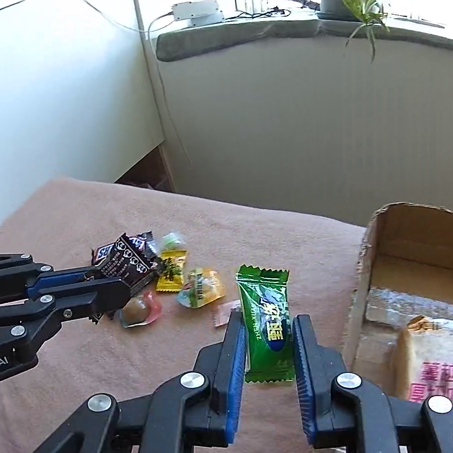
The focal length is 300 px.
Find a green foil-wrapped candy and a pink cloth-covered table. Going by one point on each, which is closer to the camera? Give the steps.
Green foil-wrapped candy: at (265, 324), depth ≈ 11.3 cm
Pink cloth-covered table: at (78, 211), depth ≈ 39.9 cm
Comparison: 11.3 < 39.9
Closer: green foil-wrapped candy
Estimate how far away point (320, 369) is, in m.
0.084
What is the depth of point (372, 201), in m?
0.732
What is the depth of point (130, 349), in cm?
23.8
